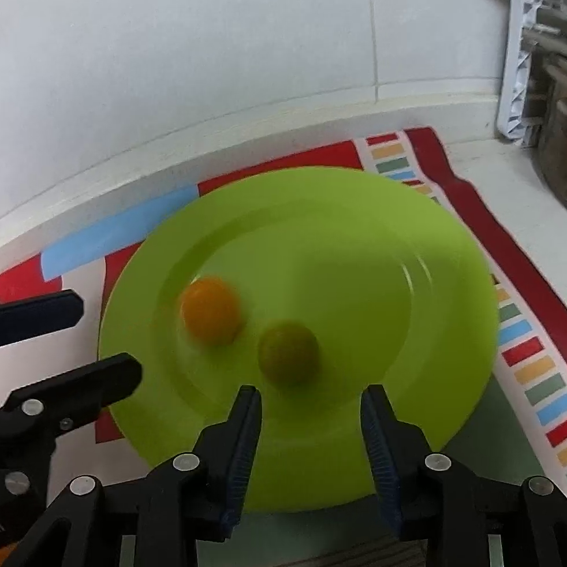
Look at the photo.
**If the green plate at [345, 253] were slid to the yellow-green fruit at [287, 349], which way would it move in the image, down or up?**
Down.

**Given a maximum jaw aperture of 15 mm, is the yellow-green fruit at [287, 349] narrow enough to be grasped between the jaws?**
Nope.

